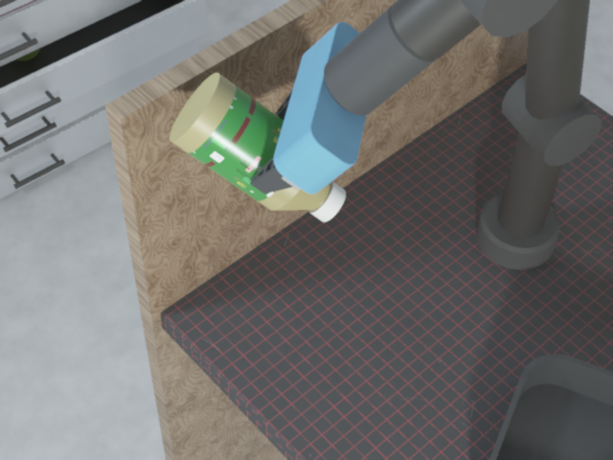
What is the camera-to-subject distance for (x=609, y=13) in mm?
2622

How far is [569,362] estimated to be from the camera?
0.981m

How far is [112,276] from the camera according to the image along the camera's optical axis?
2.107 meters

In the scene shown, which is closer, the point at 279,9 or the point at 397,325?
the point at 279,9

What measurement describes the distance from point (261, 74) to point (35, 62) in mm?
1323

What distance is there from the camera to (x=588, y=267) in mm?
1105

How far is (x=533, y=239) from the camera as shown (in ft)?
3.547

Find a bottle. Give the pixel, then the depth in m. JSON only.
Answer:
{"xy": [242, 145], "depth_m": 0.784}

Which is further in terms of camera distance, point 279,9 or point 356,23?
point 356,23

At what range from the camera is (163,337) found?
1093 millimetres

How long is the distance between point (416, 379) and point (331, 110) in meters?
0.367

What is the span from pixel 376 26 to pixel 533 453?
451mm

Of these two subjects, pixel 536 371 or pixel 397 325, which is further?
pixel 397 325

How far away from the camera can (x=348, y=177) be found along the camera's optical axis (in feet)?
3.790

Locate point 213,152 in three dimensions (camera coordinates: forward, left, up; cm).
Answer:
(78.6, 6.8, 5.6)

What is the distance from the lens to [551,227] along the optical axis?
109.1 centimetres

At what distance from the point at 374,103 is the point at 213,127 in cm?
11.9

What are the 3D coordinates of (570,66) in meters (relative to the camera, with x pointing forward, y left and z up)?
(0.889, -0.216, 0.134)
